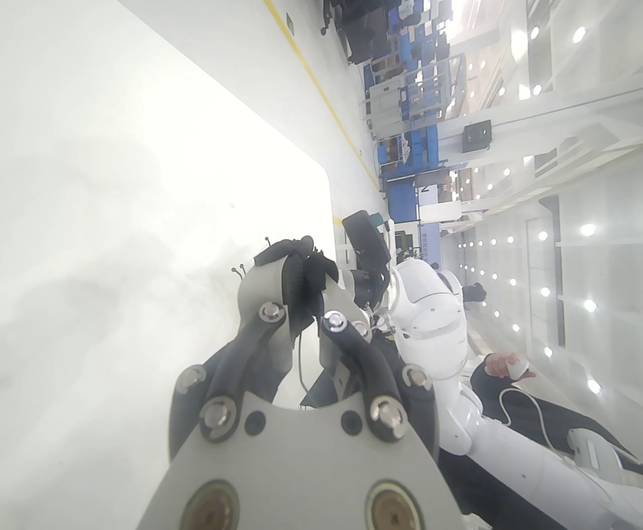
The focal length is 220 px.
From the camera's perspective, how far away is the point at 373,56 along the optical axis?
3756 millimetres

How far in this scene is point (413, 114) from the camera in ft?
14.668

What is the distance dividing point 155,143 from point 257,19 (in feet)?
7.242

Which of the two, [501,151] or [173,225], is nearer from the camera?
[173,225]

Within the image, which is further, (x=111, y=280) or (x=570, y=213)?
(x=570, y=213)

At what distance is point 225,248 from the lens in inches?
13.12

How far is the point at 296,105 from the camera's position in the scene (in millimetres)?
2138

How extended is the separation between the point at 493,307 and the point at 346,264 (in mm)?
5136

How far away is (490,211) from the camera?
5490 millimetres

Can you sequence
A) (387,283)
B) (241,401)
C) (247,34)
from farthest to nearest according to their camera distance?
(247,34)
(387,283)
(241,401)

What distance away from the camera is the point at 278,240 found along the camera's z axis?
46.4 centimetres

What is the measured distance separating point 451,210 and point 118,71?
6627mm

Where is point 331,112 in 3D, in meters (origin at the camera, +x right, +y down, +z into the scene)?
(0.296, -2.034, 3.011)

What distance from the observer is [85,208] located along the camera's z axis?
7.55 inches

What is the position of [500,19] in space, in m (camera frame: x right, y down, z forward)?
(3.511, -4.481, 4.105)

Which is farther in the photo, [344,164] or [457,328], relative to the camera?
[344,164]

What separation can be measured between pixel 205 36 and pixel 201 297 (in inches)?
64.55

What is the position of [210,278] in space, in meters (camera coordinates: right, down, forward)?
(-0.134, 0.020, 0.304)

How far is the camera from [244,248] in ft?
1.210

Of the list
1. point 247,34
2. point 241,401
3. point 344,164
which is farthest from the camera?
point 344,164

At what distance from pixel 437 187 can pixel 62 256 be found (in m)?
6.649

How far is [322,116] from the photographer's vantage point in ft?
8.987

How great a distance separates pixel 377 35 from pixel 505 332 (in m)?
6.687
